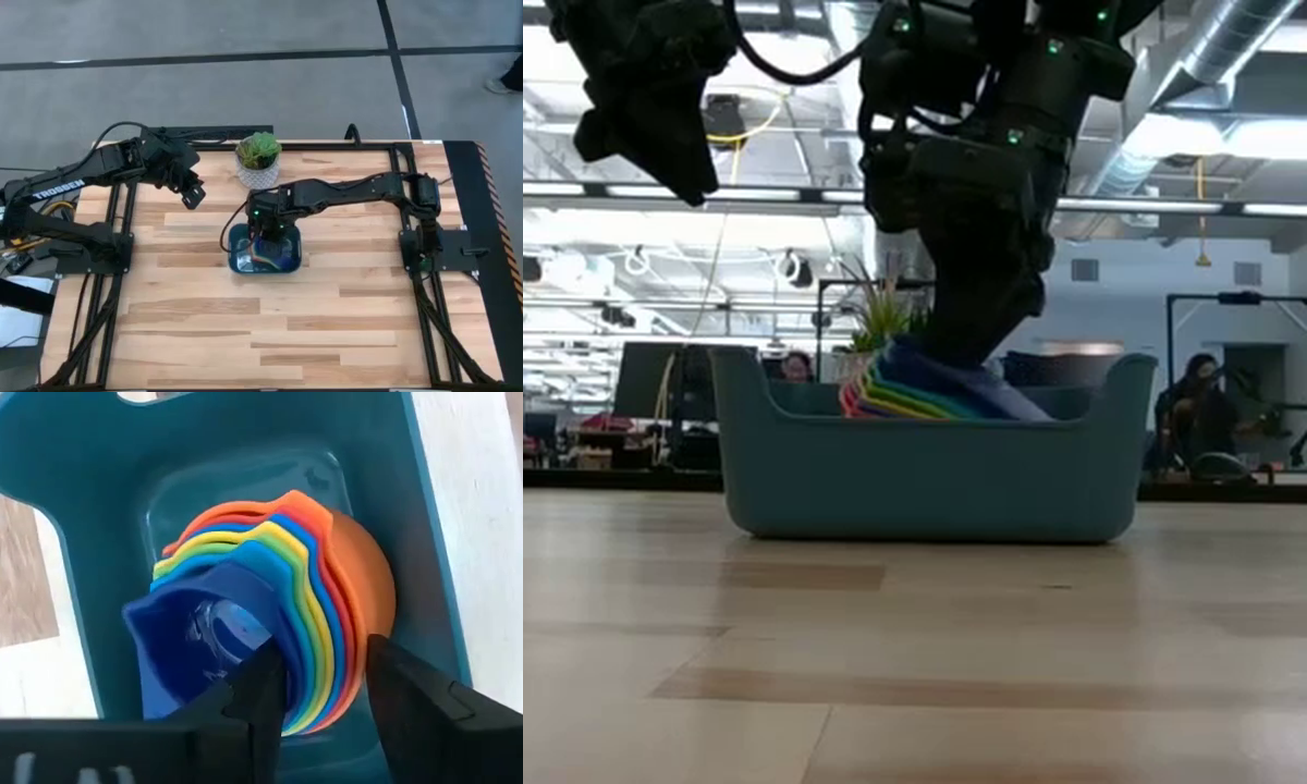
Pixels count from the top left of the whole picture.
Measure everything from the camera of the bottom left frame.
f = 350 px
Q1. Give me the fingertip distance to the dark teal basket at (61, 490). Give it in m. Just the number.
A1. 0.124

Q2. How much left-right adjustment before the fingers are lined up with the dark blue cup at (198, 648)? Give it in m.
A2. 0.042 to the left

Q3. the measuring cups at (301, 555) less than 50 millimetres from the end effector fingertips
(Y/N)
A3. Y.

